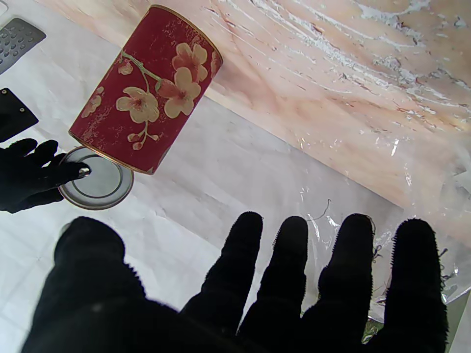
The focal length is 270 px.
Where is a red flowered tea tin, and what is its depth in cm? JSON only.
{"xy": [148, 93], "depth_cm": 27.8}
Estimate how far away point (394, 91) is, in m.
0.220
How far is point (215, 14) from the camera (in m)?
0.256
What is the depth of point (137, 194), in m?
0.505
